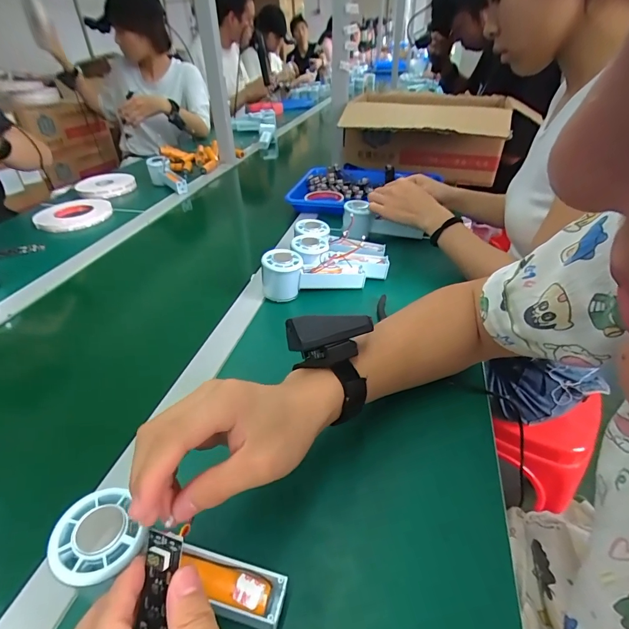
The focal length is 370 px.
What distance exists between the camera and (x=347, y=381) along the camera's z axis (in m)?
0.301

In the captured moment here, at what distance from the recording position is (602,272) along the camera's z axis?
0.824ft

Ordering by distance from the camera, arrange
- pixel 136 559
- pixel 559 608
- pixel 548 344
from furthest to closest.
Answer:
pixel 559 608, pixel 548 344, pixel 136 559

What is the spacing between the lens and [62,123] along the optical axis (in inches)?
56.72

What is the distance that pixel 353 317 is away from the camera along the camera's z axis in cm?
31.5

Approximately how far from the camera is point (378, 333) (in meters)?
0.341

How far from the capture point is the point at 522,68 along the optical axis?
499 millimetres

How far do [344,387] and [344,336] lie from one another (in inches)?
1.63

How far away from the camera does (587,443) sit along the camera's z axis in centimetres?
66.9

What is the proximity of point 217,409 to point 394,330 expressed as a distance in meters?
0.184

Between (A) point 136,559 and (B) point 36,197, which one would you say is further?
(B) point 36,197

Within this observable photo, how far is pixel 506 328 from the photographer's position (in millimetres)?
330

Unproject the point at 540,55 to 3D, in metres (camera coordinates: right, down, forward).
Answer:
(0.294, -0.337, 0.479)

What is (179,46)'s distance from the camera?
1318 millimetres

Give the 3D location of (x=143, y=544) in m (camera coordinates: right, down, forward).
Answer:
(-0.106, 0.143, 0.229)

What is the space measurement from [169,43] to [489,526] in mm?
1633

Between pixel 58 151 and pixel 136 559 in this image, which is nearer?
pixel 136 559

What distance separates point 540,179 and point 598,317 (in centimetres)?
32.8

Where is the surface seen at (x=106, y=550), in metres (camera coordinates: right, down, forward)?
(-0.129, 0.146, 0.228)

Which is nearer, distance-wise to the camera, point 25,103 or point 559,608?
point 559,608

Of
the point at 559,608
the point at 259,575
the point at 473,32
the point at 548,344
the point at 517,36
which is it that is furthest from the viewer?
the point at 473,32

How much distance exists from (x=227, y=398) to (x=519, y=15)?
1.886 ft

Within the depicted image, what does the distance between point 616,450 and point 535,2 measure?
508 millimetres
